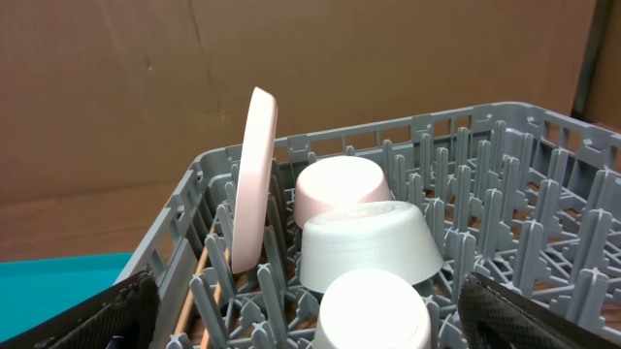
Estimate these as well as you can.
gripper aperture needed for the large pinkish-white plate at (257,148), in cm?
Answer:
2.3 centimeters
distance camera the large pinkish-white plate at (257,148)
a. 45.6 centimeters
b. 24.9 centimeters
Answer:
b
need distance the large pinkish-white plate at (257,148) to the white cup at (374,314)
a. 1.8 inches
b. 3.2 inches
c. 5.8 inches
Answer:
c
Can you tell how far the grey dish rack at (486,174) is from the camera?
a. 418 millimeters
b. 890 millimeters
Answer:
a
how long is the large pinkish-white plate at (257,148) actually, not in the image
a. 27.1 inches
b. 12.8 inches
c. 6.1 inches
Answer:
c
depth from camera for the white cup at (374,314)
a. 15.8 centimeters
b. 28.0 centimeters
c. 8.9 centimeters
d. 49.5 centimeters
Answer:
a
